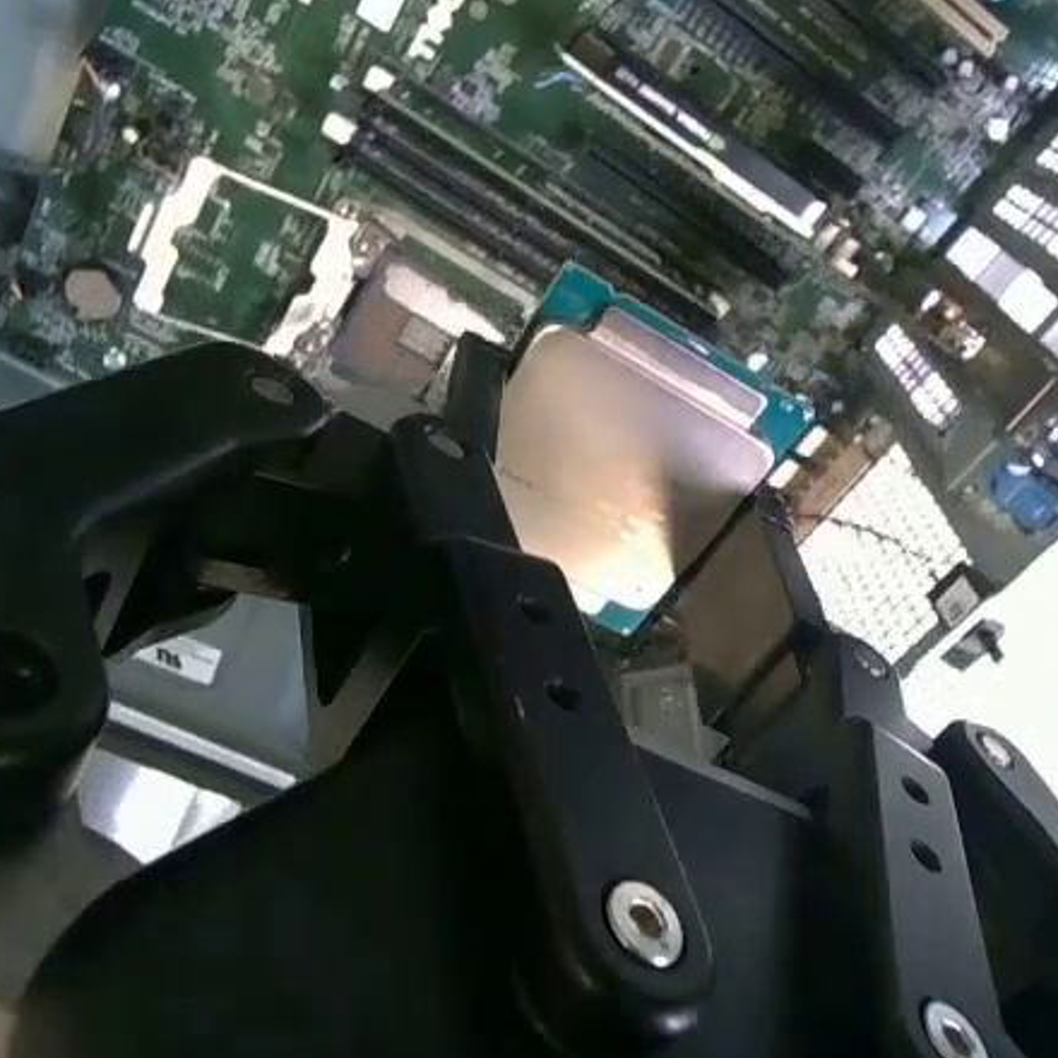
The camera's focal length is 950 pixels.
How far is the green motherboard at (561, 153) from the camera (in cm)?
33.8
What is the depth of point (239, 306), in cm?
36.4
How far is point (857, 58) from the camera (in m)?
0.319
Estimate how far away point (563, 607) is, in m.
0.090
